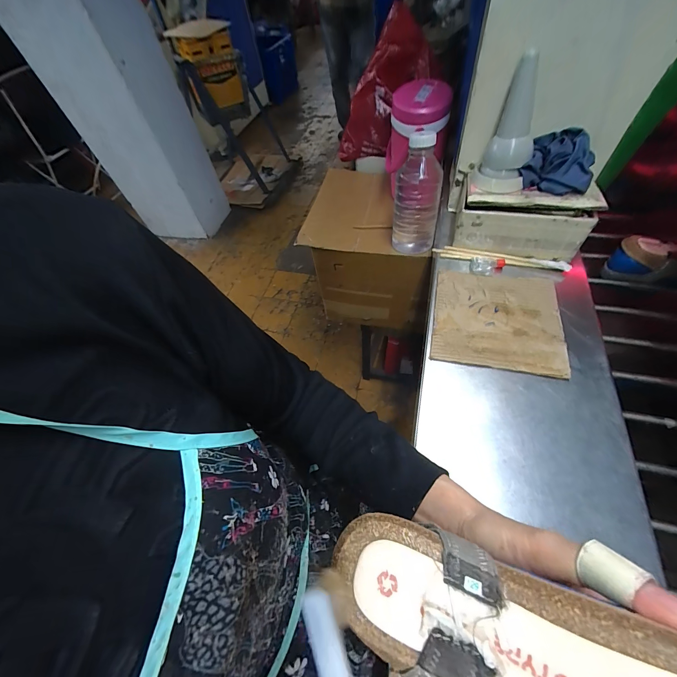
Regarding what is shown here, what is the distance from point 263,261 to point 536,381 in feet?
5.53

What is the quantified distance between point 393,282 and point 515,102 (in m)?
0.40

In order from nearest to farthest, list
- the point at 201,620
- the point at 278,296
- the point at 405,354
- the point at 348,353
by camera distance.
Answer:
the point at 201,620, the point at 405,354, the point at 348,353, the point at 278,296

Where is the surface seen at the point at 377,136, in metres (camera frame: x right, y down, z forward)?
(0.109, -0.563, 0.848)

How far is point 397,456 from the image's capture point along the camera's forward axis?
9.80 inches

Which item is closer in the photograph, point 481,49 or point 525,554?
point 525,554

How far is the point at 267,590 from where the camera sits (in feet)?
0.61

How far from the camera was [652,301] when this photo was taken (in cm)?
51.6

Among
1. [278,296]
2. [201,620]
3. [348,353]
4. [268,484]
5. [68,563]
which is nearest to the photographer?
[68,563]

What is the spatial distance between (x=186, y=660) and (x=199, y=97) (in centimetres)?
247.8

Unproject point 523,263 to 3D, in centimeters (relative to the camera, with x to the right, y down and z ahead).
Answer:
(31.7, -12.9, 52.0)

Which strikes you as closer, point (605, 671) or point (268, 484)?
point (605, 671)

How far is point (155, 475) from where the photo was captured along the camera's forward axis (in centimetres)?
14.3

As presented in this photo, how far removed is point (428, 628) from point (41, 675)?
14.6 centimetres

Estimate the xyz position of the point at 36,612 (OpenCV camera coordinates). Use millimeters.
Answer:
(-101, 92, 102)

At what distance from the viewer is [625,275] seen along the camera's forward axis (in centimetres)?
53.1

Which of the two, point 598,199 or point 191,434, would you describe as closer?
point 191,434

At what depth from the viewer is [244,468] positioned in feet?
0.62

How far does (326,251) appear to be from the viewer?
732 millimetres

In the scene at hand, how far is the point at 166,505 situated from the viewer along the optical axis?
14.1 centimetres

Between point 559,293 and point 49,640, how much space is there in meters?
0.62

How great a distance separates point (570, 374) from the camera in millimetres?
402

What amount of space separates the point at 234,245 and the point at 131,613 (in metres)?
1.91
